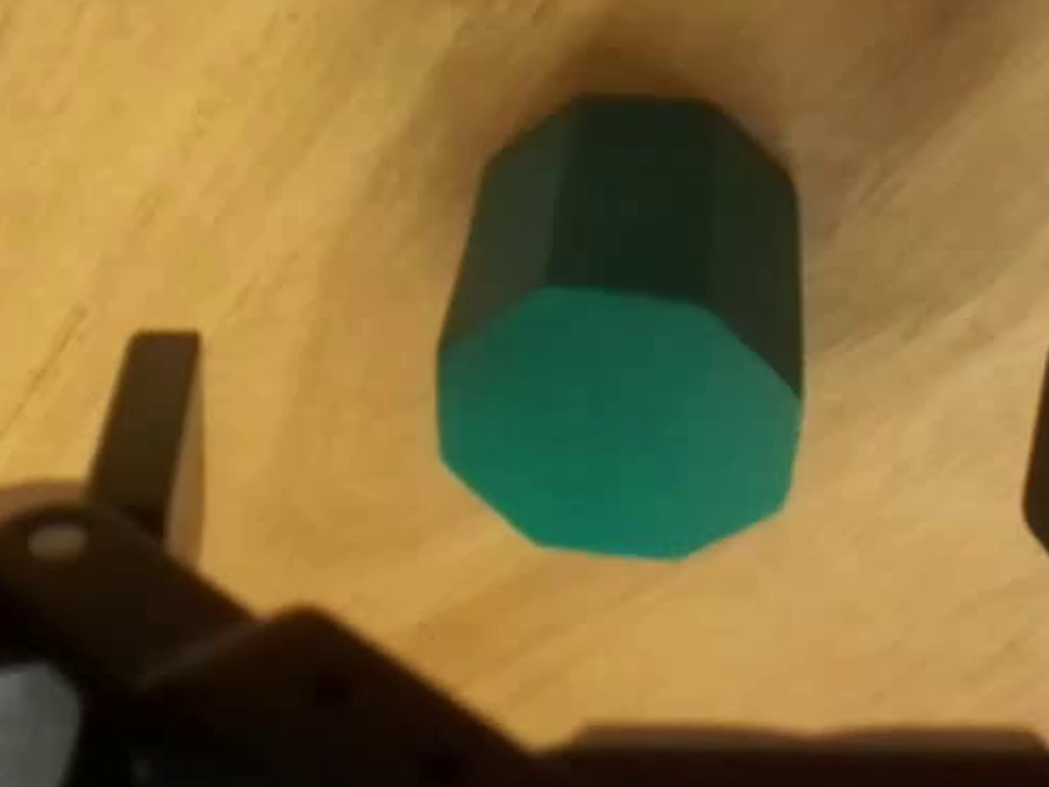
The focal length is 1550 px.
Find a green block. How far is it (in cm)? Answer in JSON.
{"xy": [621, 344], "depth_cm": 15.3}
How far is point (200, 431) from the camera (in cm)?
14.9
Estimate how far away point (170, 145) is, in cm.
19.9
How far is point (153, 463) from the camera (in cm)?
12.8
